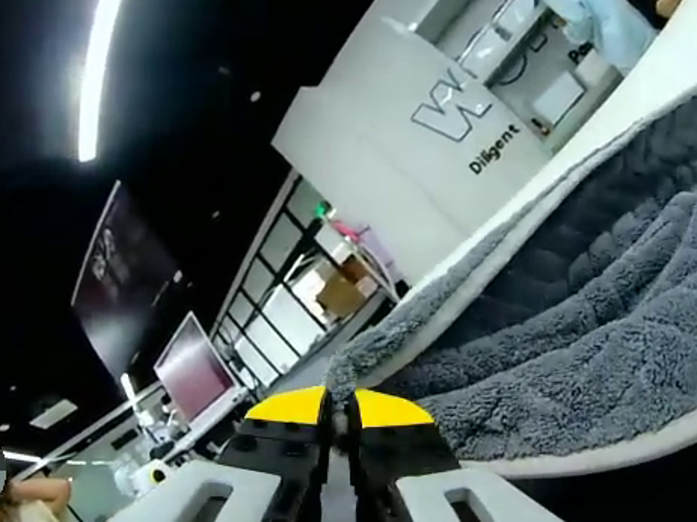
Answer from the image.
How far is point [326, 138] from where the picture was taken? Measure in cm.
272.2
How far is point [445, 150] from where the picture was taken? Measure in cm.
241.1
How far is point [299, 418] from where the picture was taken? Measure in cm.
8.8
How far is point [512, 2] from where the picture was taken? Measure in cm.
140.6
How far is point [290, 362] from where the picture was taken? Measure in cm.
522.7
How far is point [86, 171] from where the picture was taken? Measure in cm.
166.5
